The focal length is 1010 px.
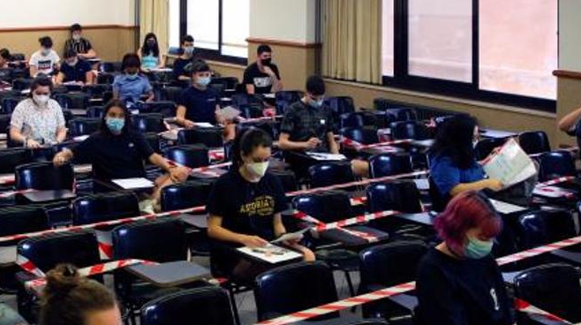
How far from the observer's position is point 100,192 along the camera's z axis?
759 cm

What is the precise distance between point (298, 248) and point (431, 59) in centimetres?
823

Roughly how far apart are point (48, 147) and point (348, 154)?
2868 millimetres

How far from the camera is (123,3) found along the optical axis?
69.1 ft

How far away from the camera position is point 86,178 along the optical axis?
27.0 ft

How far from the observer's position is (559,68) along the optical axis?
36.7 ft

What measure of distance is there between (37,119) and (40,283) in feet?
14.8

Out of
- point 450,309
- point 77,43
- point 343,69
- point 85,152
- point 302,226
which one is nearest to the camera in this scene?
point 450,309

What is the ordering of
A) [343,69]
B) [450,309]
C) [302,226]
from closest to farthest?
[450,309], [302,226], [343,69]

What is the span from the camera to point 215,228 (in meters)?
5.85

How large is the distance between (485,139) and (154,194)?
11.9ft

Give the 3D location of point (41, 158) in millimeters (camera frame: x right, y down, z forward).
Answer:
(-2236, -36, 8888)

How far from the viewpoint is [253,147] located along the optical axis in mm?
5895

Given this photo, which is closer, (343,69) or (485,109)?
(485,109)

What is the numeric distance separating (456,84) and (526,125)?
1.61 metres

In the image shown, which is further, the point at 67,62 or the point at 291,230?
the point at 67,62

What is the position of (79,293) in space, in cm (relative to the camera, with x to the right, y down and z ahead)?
(-58, 36, 271)

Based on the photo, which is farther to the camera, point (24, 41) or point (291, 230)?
point (24, 41)

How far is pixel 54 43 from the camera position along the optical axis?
20.6 metres

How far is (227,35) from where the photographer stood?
1807 cm

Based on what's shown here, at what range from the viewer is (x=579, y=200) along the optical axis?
310 inches

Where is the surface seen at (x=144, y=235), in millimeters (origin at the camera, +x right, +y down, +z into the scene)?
(-854, 426, 5837)

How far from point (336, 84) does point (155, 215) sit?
852 cm
